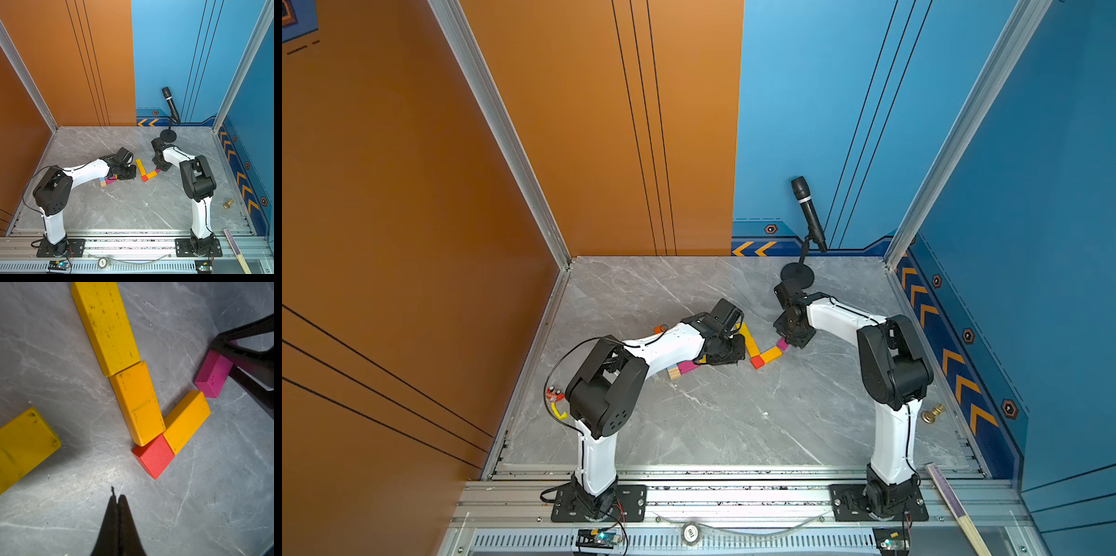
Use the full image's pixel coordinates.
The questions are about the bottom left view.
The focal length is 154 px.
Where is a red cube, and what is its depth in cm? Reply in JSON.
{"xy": [153, 456], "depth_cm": 13.9}
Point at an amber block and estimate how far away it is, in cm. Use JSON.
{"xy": [138, 403], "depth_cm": 12.4}
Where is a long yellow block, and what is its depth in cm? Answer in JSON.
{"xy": [106, 325], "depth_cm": 10.6}
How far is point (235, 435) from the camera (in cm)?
21.9
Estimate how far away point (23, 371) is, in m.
0.10
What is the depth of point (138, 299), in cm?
12.8
